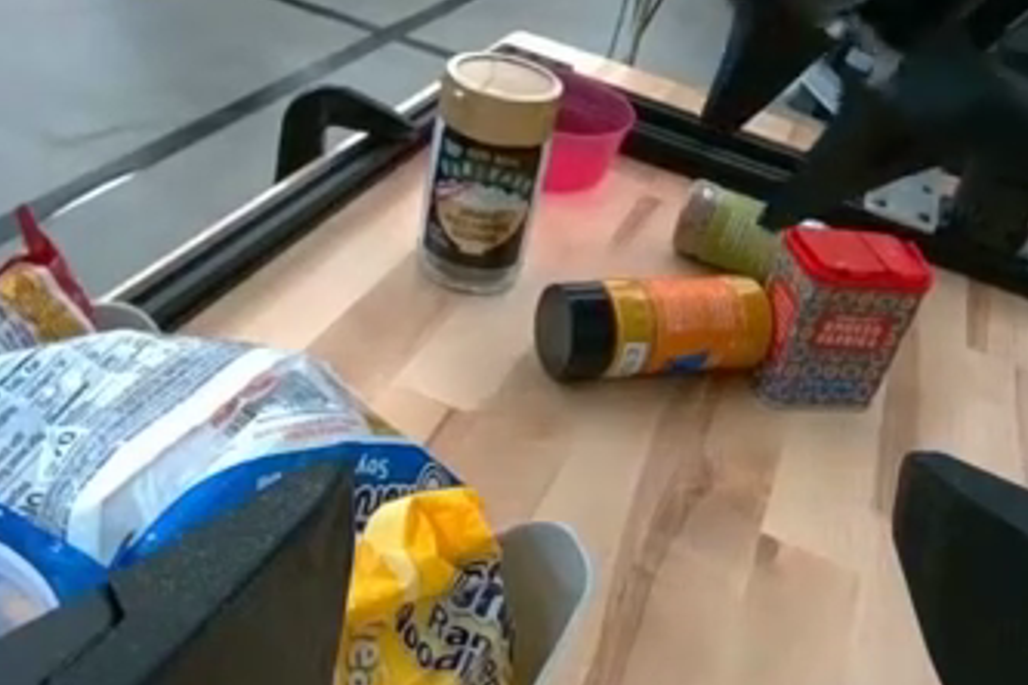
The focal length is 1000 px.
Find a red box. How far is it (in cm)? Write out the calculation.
Pixel: (847, 313)
Opposite edges: (837, 405), (853, 233)
Span in the image = √((853 − 837)² + (405 − 233)²) = 173 px
True span ≈ 8.6 cm
Depth = focal length × true span / span in the image = 1000 × 8.6 / 173 = 49.7 cm
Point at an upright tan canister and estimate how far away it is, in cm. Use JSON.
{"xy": [489, 171], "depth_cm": 48.8}
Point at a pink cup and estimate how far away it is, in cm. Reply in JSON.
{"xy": [591, 134], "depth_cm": 67.7}
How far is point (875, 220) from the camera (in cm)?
67.4
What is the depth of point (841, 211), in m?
0.673
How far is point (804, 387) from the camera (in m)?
0.495
